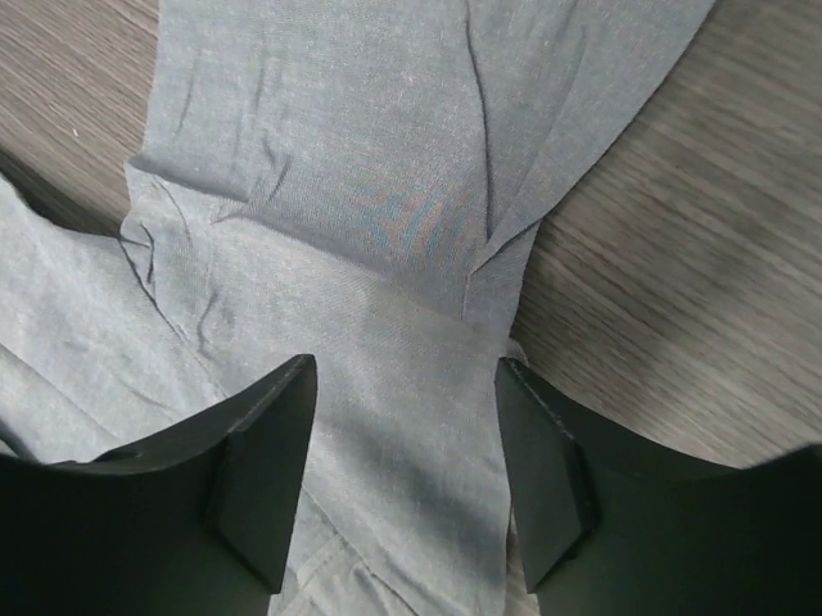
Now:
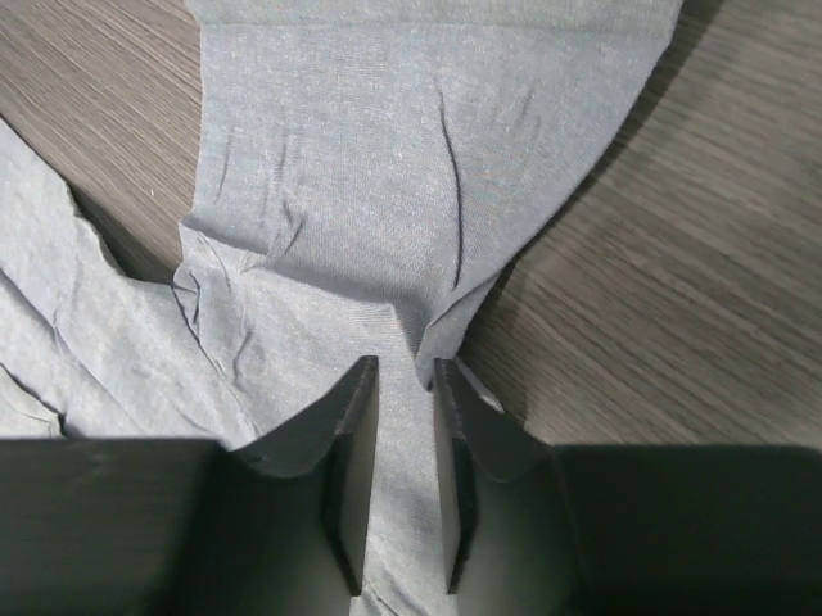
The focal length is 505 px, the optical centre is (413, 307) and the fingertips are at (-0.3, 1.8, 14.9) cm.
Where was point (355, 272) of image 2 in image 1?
[354, 219]
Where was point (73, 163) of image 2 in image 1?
out of view
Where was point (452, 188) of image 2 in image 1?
[477, 114]
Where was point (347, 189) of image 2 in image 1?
[343, 121]
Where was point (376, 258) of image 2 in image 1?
[381, 201]
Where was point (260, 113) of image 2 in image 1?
[233, 30]
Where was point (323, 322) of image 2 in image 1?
[311, 283]
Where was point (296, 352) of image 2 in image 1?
[278, 314]
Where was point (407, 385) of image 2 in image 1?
[411, 354]
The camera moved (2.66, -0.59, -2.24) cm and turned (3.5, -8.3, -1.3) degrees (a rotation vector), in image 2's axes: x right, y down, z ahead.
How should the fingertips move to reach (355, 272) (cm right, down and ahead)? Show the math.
Match in image 1: (354, 219)
Lens distortion: small
With the camera's turn undone = (354, 219) rotated by (-3.5, 8.3, 1.3) degrees = (429, 251)
Disparity in x = 429 − 355 = 74 px
Pixels from centre = 429 − 413 = 16 px
Depth = (focal length × move right − pixels from centre × move ahead) ÷ disparity = (505 × 2.66 − 16 × (-2.24)) ÷ 74 = (1343.3 − (-35.84)) ÷ 74 = 1379.14 ÷ 74 = 18.6 cm
Right of the camera = (x − centre x) × depth ÷ focal length = (355 − 413) × 18.6 ÷ 505 = -2.1 cm
Down from the camera = (y − centre y) × depth ÷ focal length = (272 − 307) × 18.6 ÷ 505 = -1.3 cm
Offset = (right, down, depth) − fingertips = (-2.1, -1.3, 18.6) − (-0.3, 1.8, 14.9) = (-1.8, -3.1, 3.7) cm
If I closed now, would that point be between the fingertips? no
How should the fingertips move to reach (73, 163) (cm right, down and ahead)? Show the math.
Match in image 1: out of view, so can't triangulate
Depth ≈ 27.8 cm
Right of the camera ≈ -18.9 cm
Down from the camera ≈ -8.0 cm
Offset = (right, down, depth) − fingertips = (-18.9, -8.0, 27.8) − (-0.3, 1.8, 14.9) = (-18.6, -9.8, 12.9) cm
If I closed now, would that point be between the fingertips? no
